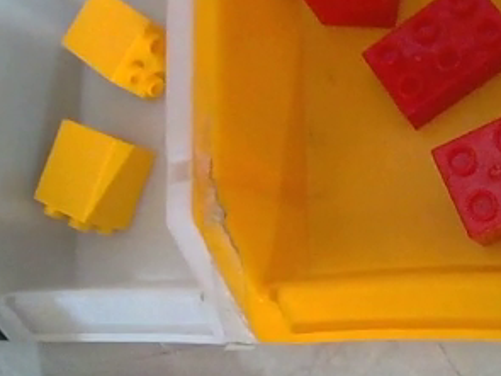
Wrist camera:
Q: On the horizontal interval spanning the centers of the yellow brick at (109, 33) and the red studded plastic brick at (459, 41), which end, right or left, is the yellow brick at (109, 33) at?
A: left
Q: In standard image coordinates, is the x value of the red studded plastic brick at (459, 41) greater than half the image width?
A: yes
